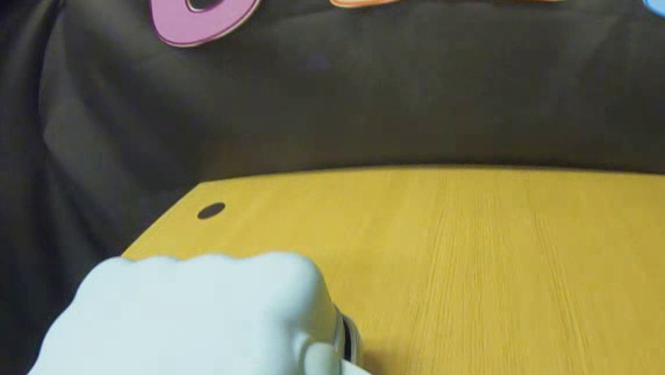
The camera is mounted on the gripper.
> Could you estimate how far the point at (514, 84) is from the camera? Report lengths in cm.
51.4
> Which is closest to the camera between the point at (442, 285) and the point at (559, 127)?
point at (442, 285)
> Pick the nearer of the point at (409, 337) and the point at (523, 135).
point at (409, 337)
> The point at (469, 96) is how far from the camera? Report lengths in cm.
54.8
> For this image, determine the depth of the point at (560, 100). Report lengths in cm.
49.9
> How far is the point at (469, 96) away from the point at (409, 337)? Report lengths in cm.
42.8
